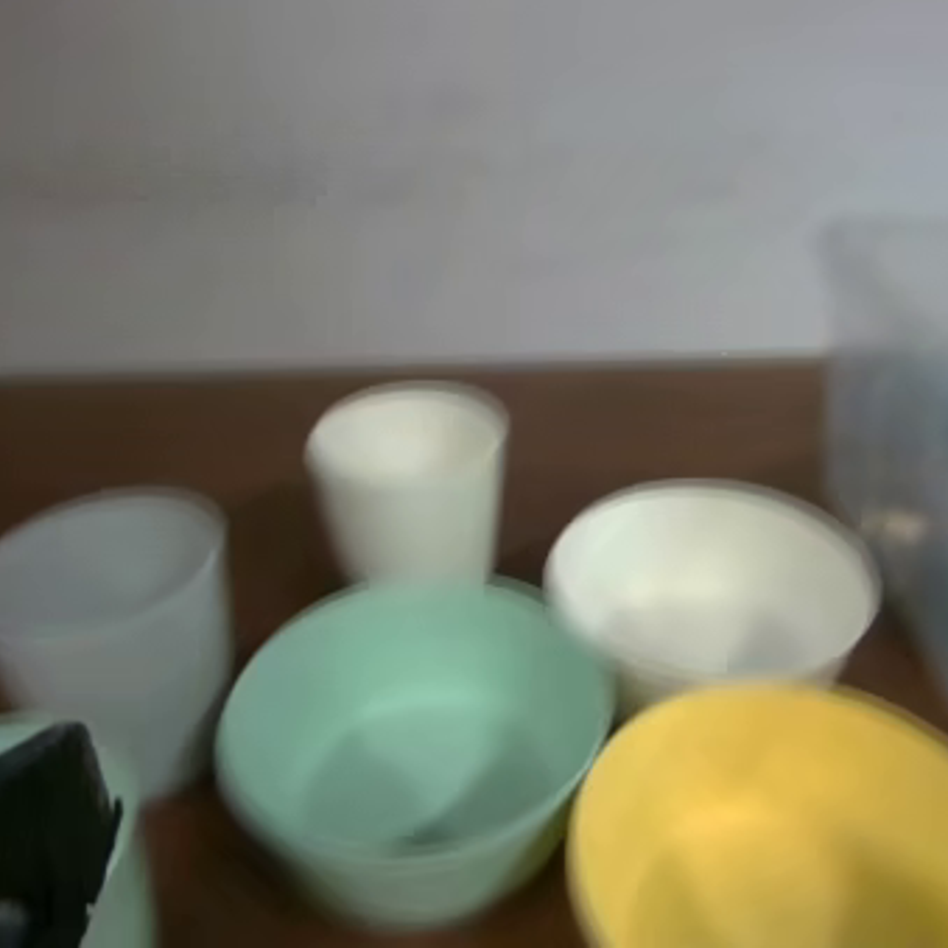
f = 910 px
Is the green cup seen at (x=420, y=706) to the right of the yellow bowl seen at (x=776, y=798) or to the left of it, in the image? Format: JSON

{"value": "left"}

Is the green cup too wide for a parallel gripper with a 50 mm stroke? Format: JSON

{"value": true}

